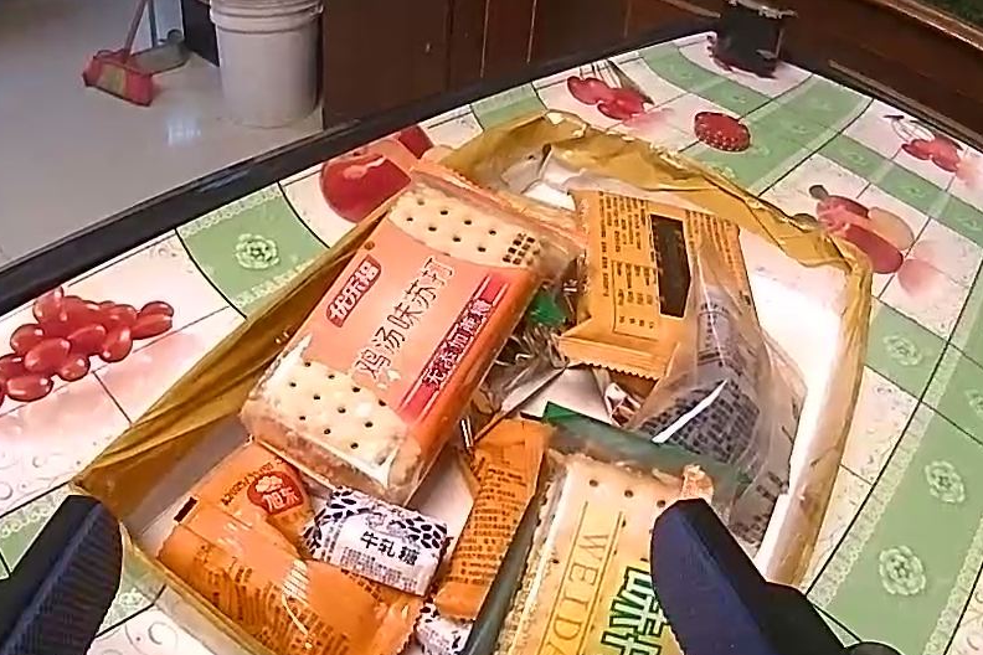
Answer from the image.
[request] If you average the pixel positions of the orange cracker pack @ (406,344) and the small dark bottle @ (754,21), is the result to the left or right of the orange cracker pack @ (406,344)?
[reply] right
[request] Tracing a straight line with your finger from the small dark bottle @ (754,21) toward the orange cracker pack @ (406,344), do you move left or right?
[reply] left
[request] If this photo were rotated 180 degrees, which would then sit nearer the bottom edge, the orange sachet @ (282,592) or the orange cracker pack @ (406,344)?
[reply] the orange cracker pack
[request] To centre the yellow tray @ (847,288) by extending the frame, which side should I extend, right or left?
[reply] right
